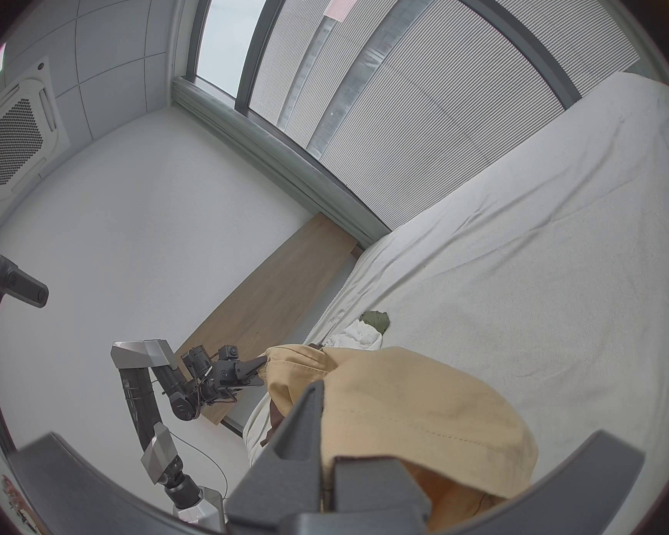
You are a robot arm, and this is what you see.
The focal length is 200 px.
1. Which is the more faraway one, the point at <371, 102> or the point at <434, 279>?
The point at <371, 102>
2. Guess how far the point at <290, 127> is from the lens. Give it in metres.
1.307 meters
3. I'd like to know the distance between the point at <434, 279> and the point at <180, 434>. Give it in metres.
1.349 meters
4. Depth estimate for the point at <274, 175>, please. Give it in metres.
1.457 meters
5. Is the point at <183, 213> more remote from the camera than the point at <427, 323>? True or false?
True
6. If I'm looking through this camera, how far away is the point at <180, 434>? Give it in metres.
0.638 meters
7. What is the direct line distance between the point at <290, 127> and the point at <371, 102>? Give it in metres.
0.660 meters
